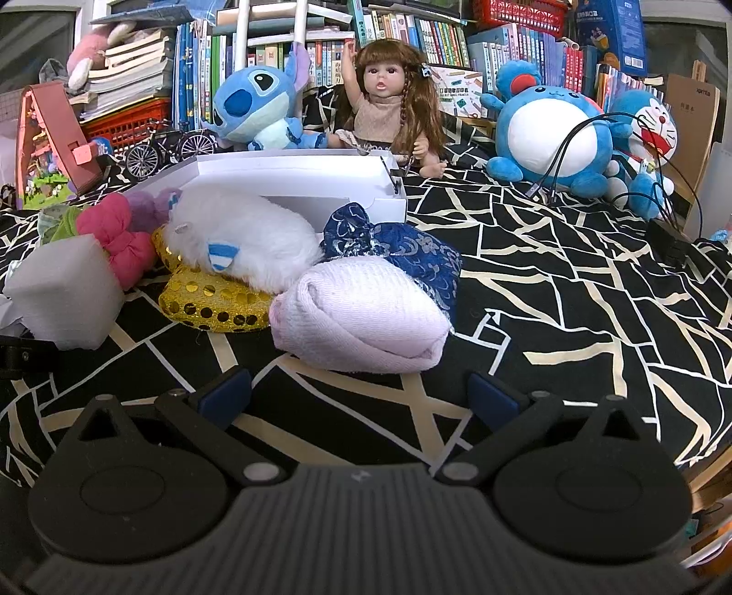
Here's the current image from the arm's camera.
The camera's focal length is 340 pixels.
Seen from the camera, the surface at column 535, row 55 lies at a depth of 523 millimetres.
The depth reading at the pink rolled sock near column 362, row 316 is 140 millimetres.
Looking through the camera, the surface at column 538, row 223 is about 350 millimetres away.
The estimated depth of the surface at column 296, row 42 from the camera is 465 millimetres.
